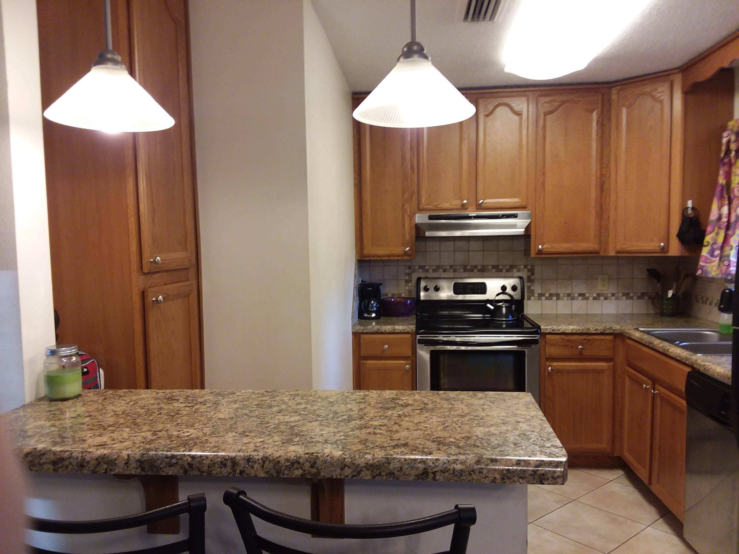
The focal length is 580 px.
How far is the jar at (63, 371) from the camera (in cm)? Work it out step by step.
Opposite edges: (63, 344), (63, 399)
Actual size ≈ 14.3 cm
Apparent size = 399 − 344 = 55 px
Depth = focal length × actual size ÷ apparent size = 580 × 14.3 ÷ 55 = 150.8 cm
